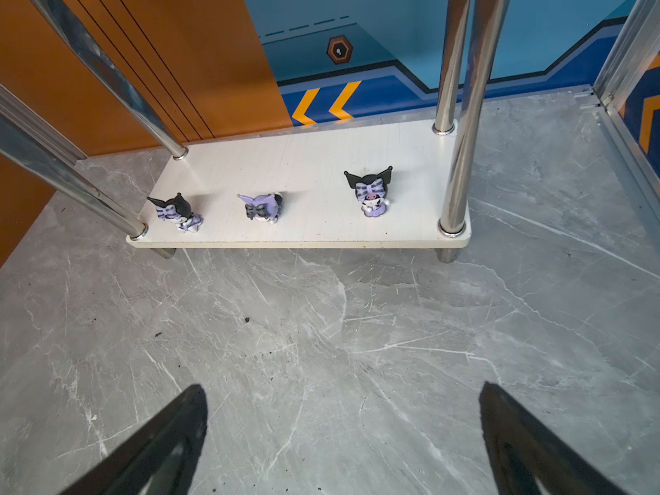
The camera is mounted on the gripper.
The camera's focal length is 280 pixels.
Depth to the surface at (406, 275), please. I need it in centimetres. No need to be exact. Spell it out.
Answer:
Thirty-seven centimetres
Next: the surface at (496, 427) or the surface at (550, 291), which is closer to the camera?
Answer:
The surface at (496, 427)
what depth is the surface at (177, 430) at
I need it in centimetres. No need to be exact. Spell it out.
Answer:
Eight centimetres
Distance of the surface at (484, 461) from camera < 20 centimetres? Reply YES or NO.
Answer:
NO
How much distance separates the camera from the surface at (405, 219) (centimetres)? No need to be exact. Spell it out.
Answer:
Thirty-four centimetres
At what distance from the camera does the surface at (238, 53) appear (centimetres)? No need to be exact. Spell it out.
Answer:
Fifty centimetres
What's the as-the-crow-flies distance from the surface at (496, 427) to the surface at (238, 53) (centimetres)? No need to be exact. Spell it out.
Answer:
Sixty-one centimetres
